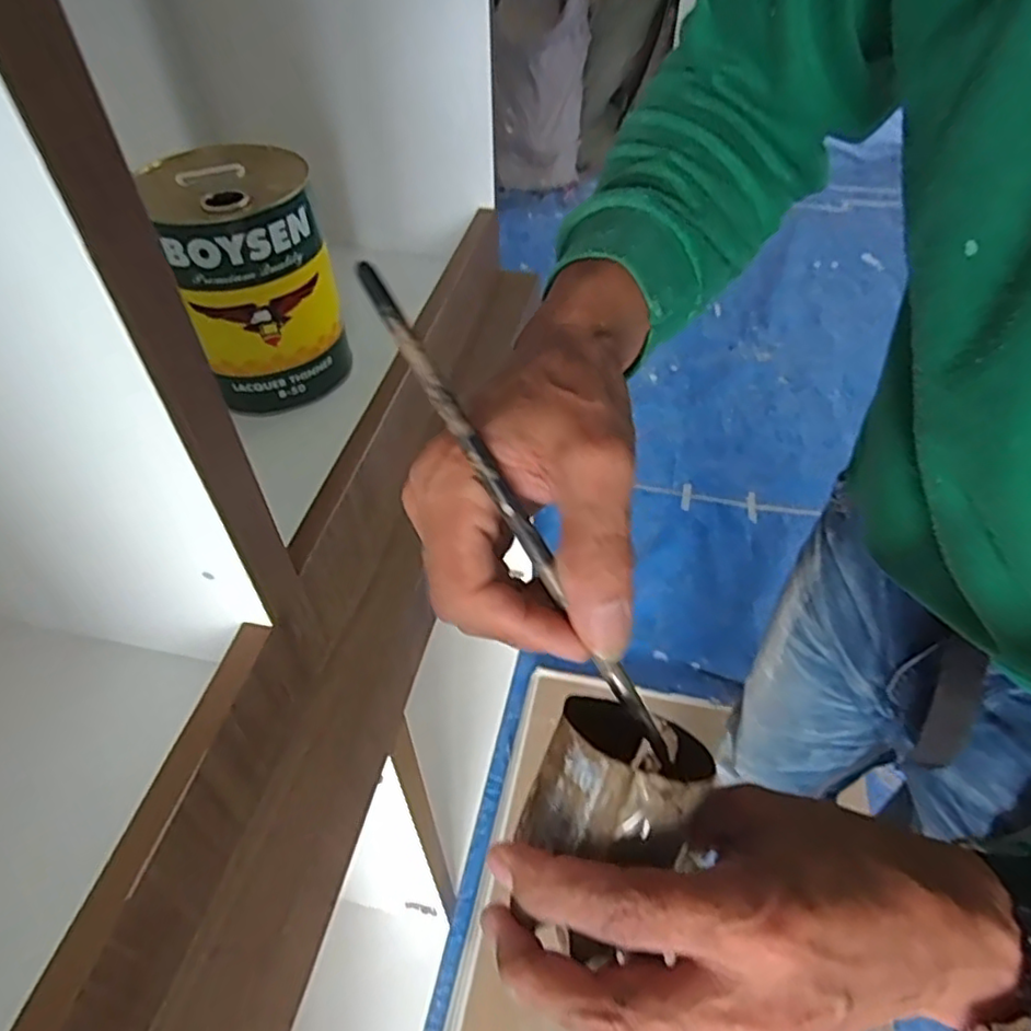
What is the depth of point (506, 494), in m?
0.230
